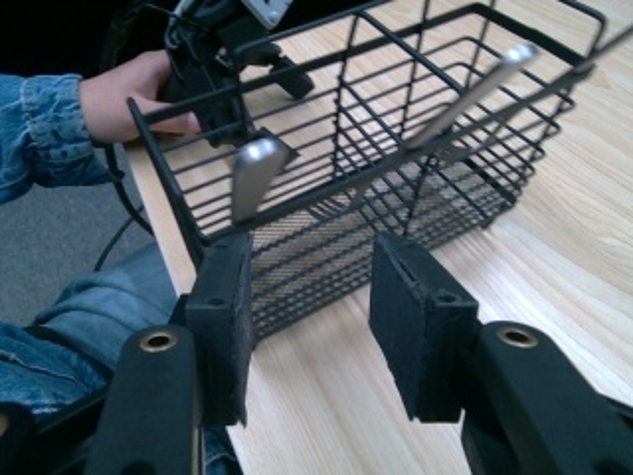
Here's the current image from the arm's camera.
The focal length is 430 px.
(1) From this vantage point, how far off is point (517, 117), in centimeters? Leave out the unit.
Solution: 38.4
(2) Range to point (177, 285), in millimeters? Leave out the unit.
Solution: 283
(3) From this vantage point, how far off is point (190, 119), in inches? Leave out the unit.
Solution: 13.1
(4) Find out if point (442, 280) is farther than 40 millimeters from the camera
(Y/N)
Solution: Y
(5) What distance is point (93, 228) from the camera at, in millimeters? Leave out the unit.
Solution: 1158
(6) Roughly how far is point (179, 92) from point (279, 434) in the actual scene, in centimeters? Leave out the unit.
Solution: 26.6
